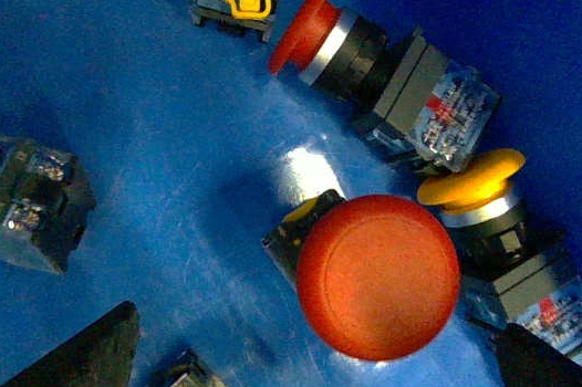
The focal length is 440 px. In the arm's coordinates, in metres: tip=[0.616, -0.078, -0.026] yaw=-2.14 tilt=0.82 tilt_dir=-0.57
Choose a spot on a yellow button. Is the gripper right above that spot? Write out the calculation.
Yellow button: at (473, 178)
Spot straight below the gripper: (316, 321)
Gap right in the image: about 0.053 m
Gap up in the image: about 0.048 m
Image right, in the arm's axes = (cos(yaw), sin(yaw)) = (cos(-2.14), sin(-2.14)) = (-0.539, -0.842)
Image up, in the arm's axes = (-sin(yaw), cos(yaw)) = (0.842, -0.539)
Move = gap right * image right + gap up * image up = 0.053 * (-0.539, -0.842) + 0.048 * (0.842, -0.539) = (0.012, -0.070) m
Goal = tip + move = (0.616, -0.078) + (0.012, -0.070) = (0.628, -0.148) m
Length of the move = sqrt(0.012^2 + (-0.070)^2) = 0.071 m
Lined up (within 0.02 m)? 0.071 >= 0.02, so no
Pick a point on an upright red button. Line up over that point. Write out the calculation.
Upright red button: at (378, 275)
Spot straight below the gripper: (316, 321)
Gap right in the image: about 0.011 m
Gap up in the image: about 0.008 m
Image right, in the arm's axes = (cos(yaw), sin(yaw)) = (cos(-2.14), sin(-2.14)) = (-0.539, -0.842)
Image up, in the arm's axes = (-sin(yaw), cos(yaw)) = (0.842, -0.539)
Move = gap right * image right + gap up * image up = 0.011 * (-0.539, -0.842) + 0.008 * (0.842, -0.539) = (0.001, -0.014) m
Goal = tip + move = (0.616, -0.078) + (0.001, -0.014) = (0.617, -0.092) m
Length of the move = sqrt(0.001^2 + (-0.014)^2) = 0.014 m
Already lined up (within 0.02 m)? 0.014 < 0.02, so yes
